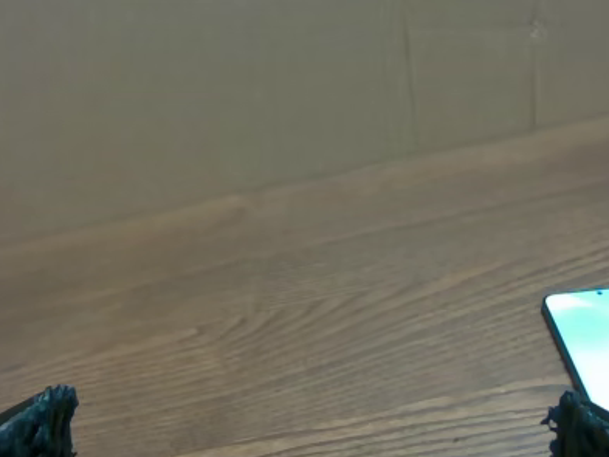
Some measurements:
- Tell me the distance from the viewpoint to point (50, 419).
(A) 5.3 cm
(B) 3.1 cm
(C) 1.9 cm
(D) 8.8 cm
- D
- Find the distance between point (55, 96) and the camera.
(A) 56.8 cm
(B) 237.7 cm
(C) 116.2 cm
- A
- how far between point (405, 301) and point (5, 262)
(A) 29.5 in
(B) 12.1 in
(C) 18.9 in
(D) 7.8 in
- C
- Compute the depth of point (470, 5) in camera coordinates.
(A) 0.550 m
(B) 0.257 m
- A
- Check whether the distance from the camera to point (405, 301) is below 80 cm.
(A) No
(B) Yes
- B
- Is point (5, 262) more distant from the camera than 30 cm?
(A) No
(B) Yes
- B
